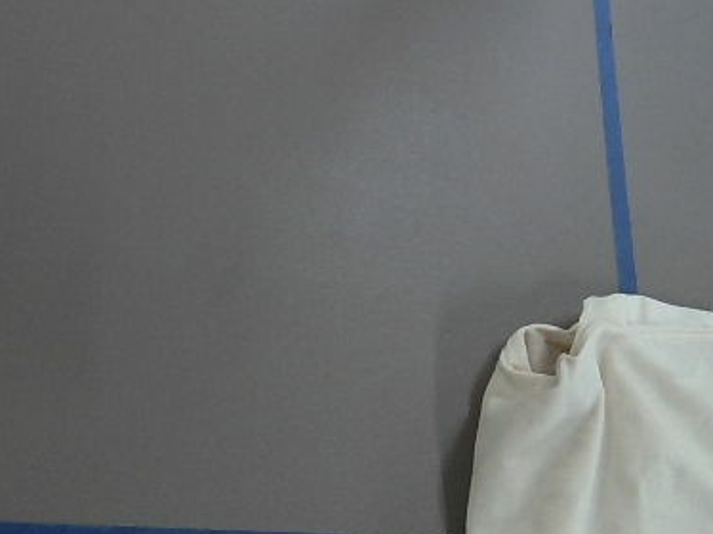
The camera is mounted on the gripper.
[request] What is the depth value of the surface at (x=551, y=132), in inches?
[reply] 15.3
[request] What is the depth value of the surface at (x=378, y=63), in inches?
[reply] 14.3
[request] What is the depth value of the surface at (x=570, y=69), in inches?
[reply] 16.0
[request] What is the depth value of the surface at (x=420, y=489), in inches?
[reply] 12.5
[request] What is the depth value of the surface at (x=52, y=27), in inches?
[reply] 12.2
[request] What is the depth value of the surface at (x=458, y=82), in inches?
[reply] 14.8
